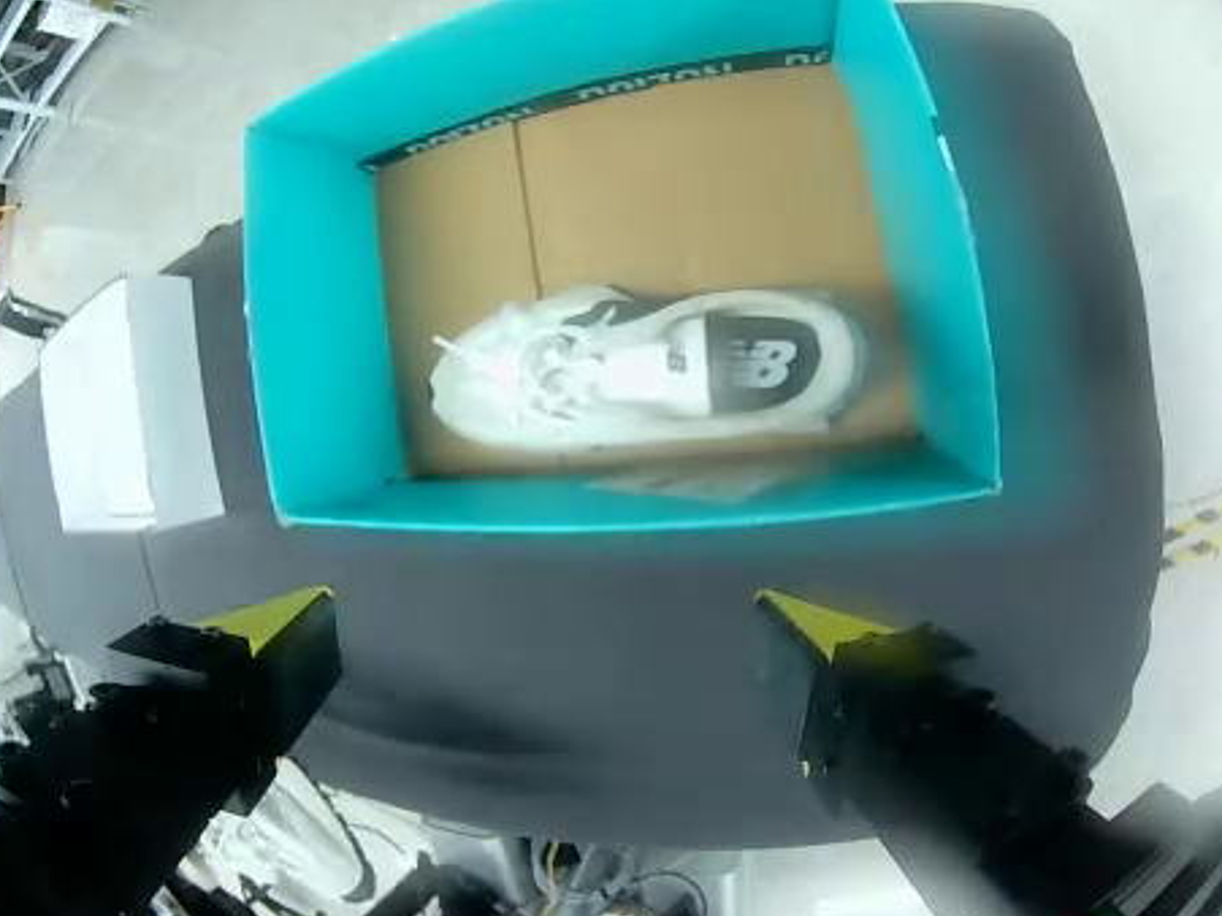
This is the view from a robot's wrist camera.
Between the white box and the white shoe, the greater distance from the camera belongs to the white box.
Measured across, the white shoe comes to 7.7 centimeters.
